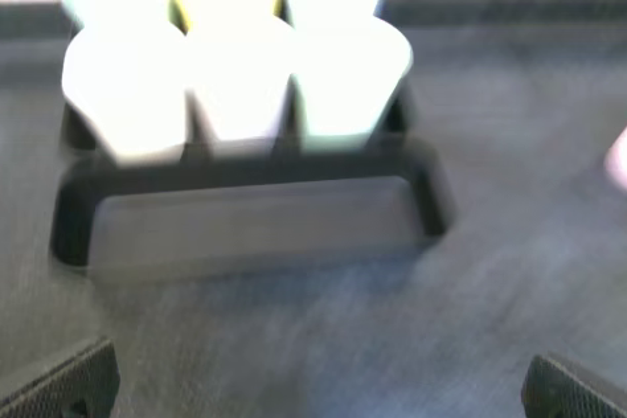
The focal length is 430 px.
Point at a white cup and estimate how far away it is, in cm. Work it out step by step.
Position in the image: (123, 65)
Opposite edges: (122, 29), (126, 164)
Span in pixels = sqrt((126 - 122)**2 + (164 - 29)**2) = 135 px
Actual span ~ 9.3 cm
Distance = focal length * actual span / span in pixels = 430 * 9.3 / 135 = 29.6 cm
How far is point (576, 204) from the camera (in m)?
0.363
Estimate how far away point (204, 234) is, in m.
0.322
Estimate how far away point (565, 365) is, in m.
0.087
